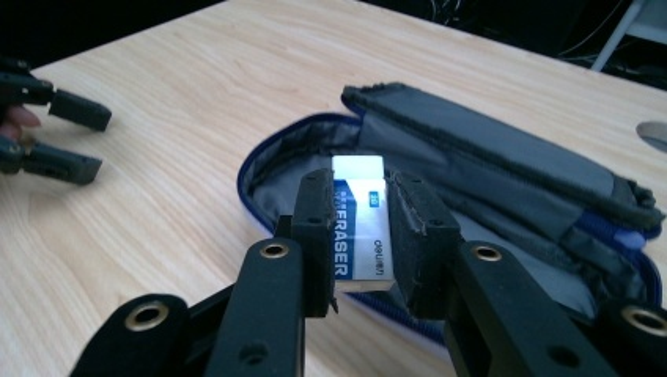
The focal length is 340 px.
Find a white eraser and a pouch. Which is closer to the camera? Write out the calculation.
White eraser: pixel (362, 237), depth ≈ 9.0 cm
Pouch: pixel (535, 200), depth ≈ 19.8 cm
Comparison: 9.0 < 19.8
Answer: white eraser
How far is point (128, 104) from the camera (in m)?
0.328
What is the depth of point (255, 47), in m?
0.405
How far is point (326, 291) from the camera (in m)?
0.077
